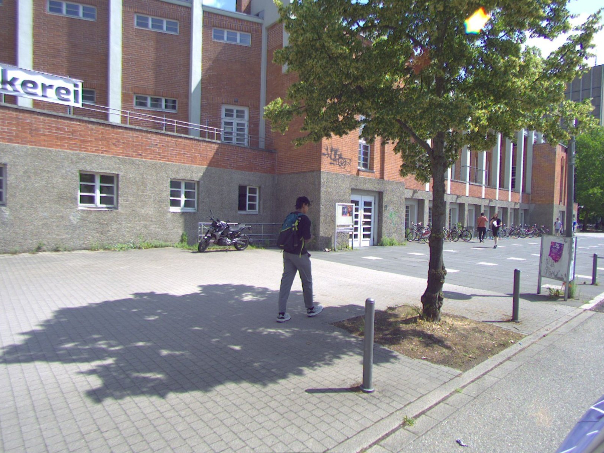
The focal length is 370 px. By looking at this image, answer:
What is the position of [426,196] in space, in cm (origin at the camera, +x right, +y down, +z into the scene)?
(808, -188, 2428)

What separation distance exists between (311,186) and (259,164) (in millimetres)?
2761

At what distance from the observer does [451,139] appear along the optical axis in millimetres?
6054

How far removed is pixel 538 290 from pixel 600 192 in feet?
212

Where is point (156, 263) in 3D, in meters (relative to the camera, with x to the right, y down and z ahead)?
(-3.81, 0.93, 9.79)

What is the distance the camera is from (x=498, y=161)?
3213 cm

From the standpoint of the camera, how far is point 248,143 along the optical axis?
17.3 meters

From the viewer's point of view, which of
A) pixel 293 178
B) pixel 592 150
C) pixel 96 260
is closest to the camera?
pixel 96 260

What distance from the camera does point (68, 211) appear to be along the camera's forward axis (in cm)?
1160

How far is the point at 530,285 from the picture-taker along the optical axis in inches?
349

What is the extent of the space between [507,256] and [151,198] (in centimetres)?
1394

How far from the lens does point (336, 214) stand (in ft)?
48.5

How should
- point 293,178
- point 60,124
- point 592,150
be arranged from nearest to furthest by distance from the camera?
point 60,124 < point 293,178 < point 592,150

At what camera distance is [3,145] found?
34.5ft

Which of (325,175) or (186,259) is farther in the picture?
(325,175)

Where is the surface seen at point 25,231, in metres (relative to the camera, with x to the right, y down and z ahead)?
(-8.07, 0.14, 10.91)

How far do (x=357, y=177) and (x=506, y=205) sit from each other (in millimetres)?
23254

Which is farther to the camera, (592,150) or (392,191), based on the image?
(592,150)

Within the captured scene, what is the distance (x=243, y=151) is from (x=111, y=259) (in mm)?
7399

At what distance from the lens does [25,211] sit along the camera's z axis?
1089cm

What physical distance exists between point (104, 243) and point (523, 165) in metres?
37.1

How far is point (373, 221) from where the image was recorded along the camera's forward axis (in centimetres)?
1783

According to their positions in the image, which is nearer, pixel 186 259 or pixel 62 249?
pixel 186 259
